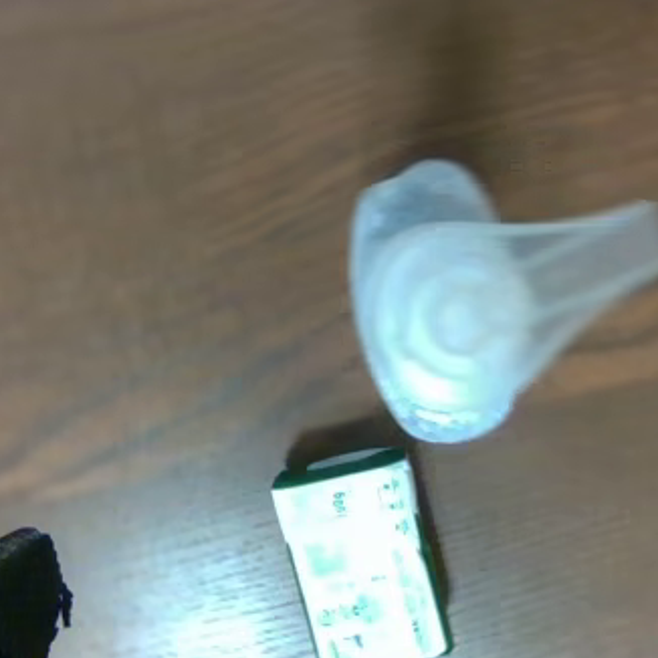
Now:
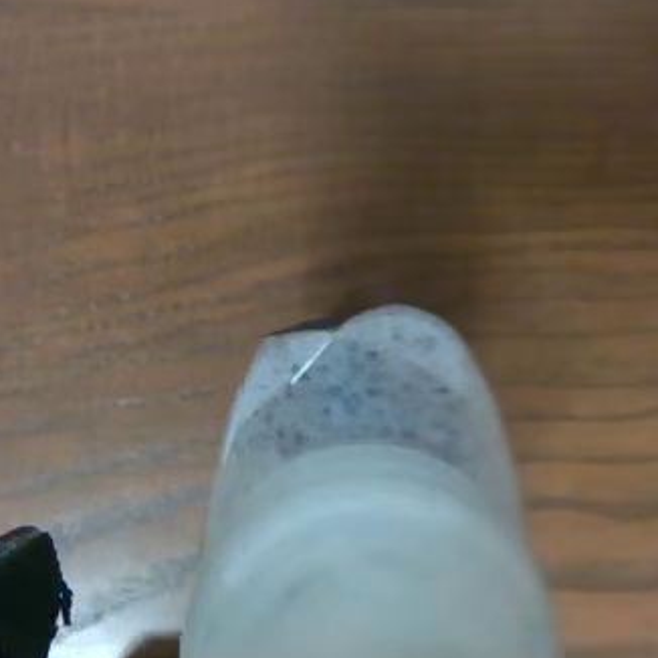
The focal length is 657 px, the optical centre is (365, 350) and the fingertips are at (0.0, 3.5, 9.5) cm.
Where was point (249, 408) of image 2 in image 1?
[362, 231]
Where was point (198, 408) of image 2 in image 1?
[308, 275]
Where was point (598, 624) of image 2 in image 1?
[601, 374]
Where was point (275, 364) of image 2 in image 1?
[367, 202]
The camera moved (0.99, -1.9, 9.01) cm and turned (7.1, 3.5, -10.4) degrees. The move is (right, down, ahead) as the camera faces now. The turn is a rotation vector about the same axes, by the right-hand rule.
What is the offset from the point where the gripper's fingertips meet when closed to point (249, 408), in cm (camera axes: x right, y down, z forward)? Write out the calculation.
Match in image 1: (362, 231)
Lens distortion: small
With the camera's turn undone = (362, 231) rotated by (-7.1, -3.5, 10.4) degrees = (336, 311)
Disparity in y = 311 - 408 = -97 px
Pixels from centre = 311 - 350 = -39 px
Depth = (focal length * move down - pixels from centre * move ahead) / disparity = (657 * (-1.9) - (-39) * 9.01) / (-97) = (-1248.3 - (-351.39)) / (-97) = -896.91 / (-97) = 9.2 cm
Right of the camera = (x - centre x) * depth / focal length = (249 - 365) * 9.2 / 657 = -1.6 cm
Down from the camera = (y - centre y) * depth / focal length = (408 - 350) * 9.2 / 657 = 0.8 cm
Offset = (right, down, depth) - fingertips = (-1.6, 0.8, 9.2) - (0.0, 3.5, 9.5) = (-1.6, -2.7, -0.3) cm
Between the fingers? no
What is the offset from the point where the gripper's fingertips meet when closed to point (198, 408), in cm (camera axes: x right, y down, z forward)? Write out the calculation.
Match in image 1: (308, 275)
Lens distortion: small
With the camera's turn undone = (308, 275) rotated by (-7.1, -3.5, 10.4) degrees = (275, 343)
Disparity in x = 275 - 198 = 77 px
Pixels from centre = 275 - 365 = -90 px
Depth = (focal length * move right - pixels from centre * move ahead) / disparity = (657 * 0.99 - (-90) * 9.01) / 77 = (650.43 - (-810.9)) / 77 = 1461.33 / 77 = 19.0 cm
Right of the camera = (x - centre x) * depth / focal length = (198 - 365) * 19.0 / 657 = -4.8 cm
Down from the camera = (y - centre y) * depth / focal length = (408 - 350) * 19.0 / 657 = 1.7 cm
Offset = (right, down, depth) - fingertips = (-4.8, 1.7, 19.0) - (0.0, 3.5, 9.5) = (-4.8, -1.8, 9.5) cm
Between the fingers? no
